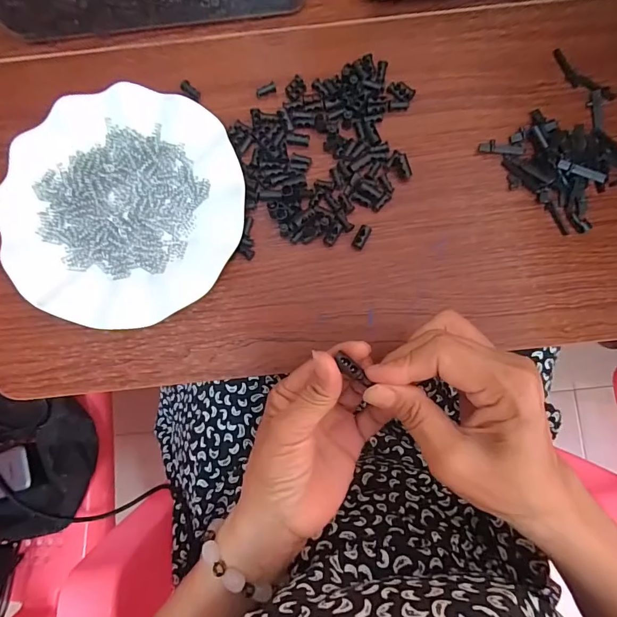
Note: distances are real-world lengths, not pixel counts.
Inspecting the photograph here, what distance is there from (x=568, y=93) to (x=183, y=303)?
35.8cm

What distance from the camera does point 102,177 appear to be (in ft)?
1.08

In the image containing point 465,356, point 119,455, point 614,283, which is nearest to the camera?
point 465,356

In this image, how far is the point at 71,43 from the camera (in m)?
0.36

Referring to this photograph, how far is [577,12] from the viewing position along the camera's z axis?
341 mm

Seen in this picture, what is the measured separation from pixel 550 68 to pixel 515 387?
0.985 feet

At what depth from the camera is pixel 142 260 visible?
1.061 ft

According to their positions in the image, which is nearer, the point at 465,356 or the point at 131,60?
the point at 465,356

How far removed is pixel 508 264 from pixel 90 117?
0.35 metres

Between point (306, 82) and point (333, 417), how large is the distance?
0.27 m

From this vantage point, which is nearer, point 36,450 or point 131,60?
point 131,60

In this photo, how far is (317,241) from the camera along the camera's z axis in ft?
1.09

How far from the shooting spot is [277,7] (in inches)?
13.93

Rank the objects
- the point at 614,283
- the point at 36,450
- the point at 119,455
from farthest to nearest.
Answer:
the point at 119,455 → the point at 36,450 → the point at 614,283

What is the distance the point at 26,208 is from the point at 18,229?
0.71 inches

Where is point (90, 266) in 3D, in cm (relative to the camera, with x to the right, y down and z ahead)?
(-17.3, -3.3, 32.5)

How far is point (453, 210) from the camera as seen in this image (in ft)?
1.09

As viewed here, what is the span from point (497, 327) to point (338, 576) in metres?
0.21

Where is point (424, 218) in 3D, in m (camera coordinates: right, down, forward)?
(0.094, -0.073, 0.333)

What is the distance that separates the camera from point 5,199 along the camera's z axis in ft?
1.03

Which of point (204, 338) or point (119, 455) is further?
point (119, 455)

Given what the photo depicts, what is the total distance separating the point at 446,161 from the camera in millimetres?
338

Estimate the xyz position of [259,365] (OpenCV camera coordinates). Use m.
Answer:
(-0.039, 0.045, 0.323)
